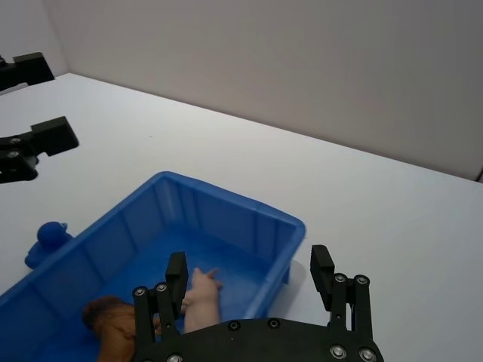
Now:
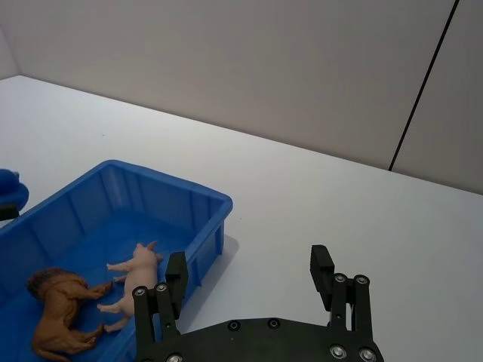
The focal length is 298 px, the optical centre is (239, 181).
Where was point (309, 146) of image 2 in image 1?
[377, 151]
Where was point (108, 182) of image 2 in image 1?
[161, 195]
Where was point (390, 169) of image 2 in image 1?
[477, 178]
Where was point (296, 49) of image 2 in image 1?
[371, 40]
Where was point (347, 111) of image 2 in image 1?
[429, 113]
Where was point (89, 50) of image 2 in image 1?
[136, 46]
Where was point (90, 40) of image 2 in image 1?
[137, 35]
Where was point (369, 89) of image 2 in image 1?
[462, 86]
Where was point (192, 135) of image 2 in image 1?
[245, 137]
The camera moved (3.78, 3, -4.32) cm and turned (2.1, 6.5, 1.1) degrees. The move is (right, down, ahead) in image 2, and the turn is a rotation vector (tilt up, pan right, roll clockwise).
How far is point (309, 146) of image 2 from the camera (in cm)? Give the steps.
Same point in image 1: (377, 151)
Lens distortion: small
Without the rotation = (377, 151) rotated by (-2.1, -6.5, -1.1) degrees = (337, 161)
Shift in x = 337 - 309 = 28 px
Pixels from centre = 337 - 239 = 98 px
Depth = (focal length · move right - pixels from centre · move ahead) / shift = (298 · 3.78 - 98 · (-4.32)) / 28 = (1126.44 - (-423.36)) / 28 = 1549.8 / 28 = 55.4 cm
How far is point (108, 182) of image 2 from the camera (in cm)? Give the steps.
Same point in image 1: (161, 195)
Lens distortion: small
Without the rotation = (161, 195) rotated by (-2.1, -6.5, -1.1) degrees = (124, 209)
Shift in y = 209 - 182 = 27 px
Pixels from centre = 209 - 181 = 28 px
Depth = (focal length · move down - pixels from centre · move ahead) / shift = (298 · 3 - 28 · (-4.32)) / 27 = (894 - (-120.96)) / 27 = 1014.96 / 27 = 37.6 cm
